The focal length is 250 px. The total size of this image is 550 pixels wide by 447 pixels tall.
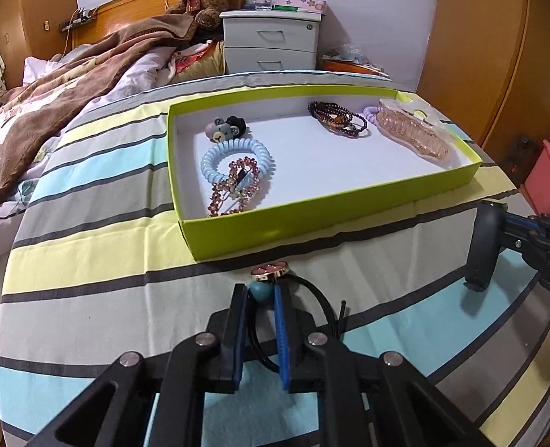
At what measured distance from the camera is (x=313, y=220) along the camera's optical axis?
0.140m

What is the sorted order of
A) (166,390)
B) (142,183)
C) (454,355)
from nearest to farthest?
(166,390)
(454,355)
(142,183)

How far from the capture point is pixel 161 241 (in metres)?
0.141

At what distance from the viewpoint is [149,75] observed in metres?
0.525

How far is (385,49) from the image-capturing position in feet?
3.390

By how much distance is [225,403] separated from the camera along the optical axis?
3.54 inches

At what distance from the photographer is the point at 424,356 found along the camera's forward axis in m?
0.105

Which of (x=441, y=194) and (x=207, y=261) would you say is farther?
(x=441, y=194)

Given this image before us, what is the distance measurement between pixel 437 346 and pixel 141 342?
164 millimetres

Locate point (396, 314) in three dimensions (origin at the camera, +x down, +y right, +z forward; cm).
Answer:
(5.1, 7.0, 12.1)

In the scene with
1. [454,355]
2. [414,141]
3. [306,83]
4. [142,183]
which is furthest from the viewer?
[306,83]

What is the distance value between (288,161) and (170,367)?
0.166m

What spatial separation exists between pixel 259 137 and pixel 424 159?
0.168 m

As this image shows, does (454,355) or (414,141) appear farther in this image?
(414,141)

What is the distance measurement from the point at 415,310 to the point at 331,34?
142.5cm

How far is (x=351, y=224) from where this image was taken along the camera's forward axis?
158 millimetres

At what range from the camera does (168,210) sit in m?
0.157

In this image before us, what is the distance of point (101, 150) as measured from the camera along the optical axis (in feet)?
0.664

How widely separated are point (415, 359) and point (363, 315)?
1.65 inches

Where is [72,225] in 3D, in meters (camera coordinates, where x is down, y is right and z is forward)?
(0.001, -0.155, 0.144)

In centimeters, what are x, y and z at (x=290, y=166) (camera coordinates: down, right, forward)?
(-4.4, 1.2, 18.8)

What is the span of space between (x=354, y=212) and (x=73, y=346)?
0.624 ft

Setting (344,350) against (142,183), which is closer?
(344,350)
